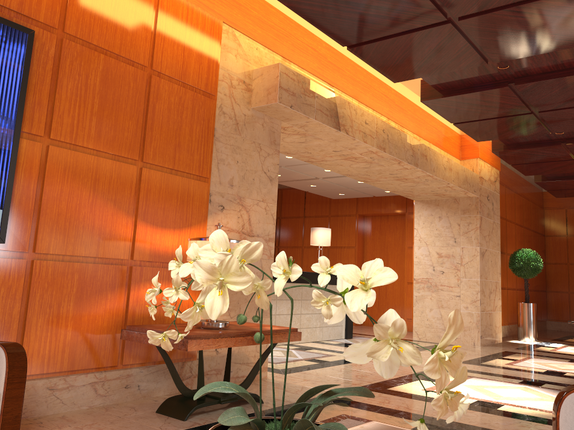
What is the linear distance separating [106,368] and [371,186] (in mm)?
7529

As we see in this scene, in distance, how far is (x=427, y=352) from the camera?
27.9 feet

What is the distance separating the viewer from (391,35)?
16.2 feet

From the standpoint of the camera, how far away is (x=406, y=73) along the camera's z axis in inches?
226

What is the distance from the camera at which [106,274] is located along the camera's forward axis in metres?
4.04

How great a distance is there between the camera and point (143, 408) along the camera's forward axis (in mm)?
4031

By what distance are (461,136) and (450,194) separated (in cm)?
129

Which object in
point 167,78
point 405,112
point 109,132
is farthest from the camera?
point 405,112

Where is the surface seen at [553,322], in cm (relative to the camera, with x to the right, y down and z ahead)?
(756, 305, 1536)

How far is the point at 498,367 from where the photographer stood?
7.25 meters

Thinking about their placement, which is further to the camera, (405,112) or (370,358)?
(405,112)

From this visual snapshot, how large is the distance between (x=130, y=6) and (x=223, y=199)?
1895mm

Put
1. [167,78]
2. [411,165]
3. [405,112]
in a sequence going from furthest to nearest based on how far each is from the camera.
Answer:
[405,112], [411,165], [167,78]

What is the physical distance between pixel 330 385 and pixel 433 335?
9.64 m

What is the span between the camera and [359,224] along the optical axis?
1324 centimetres

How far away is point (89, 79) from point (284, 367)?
388 cm

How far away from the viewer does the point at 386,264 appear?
12.9 m

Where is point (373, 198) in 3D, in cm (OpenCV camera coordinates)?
(209, -40, 1297)

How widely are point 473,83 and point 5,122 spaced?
4961mm

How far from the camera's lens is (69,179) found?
150 inches

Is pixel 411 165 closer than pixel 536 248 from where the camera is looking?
Yes

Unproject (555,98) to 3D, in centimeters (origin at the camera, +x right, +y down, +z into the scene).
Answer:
(317, -138, 626)

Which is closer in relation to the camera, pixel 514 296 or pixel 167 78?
pixel 167 78
